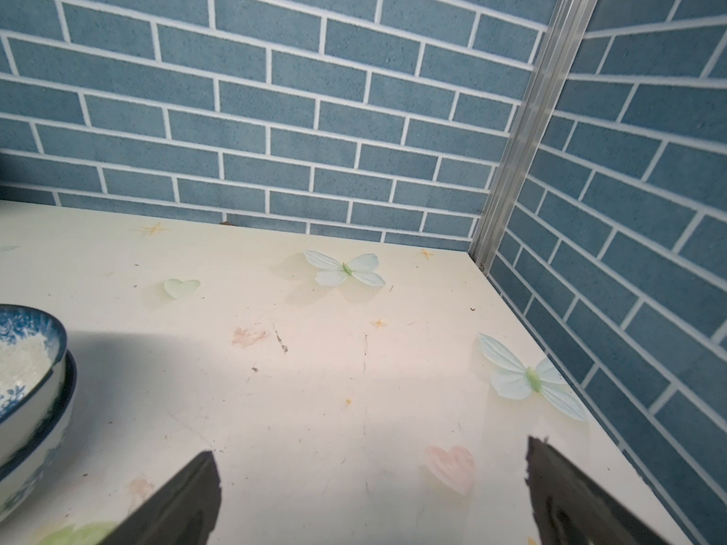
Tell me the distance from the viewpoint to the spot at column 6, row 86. I'd estimate 15.2 in.
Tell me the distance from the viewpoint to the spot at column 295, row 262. I'd estimate 16.6 in.
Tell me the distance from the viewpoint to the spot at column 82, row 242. I'd estimate 14.6 in.
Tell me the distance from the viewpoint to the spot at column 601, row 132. I'd estimate 14.8 in.
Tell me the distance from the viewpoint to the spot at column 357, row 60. I'd estimate 15.9 in.
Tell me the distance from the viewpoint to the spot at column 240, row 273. I'd estimate 14.9 in.
